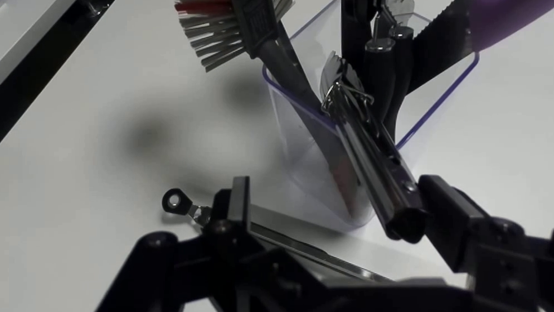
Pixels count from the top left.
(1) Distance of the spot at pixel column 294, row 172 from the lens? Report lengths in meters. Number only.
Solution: 0.386
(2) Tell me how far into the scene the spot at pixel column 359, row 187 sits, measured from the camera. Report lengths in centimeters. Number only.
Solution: 29.8
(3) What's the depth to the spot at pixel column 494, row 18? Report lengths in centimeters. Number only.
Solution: 20.8
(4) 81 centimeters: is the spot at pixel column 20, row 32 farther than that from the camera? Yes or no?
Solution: no
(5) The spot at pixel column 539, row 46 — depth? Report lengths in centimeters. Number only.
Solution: 43.9
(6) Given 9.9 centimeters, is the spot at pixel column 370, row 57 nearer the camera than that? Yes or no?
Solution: no
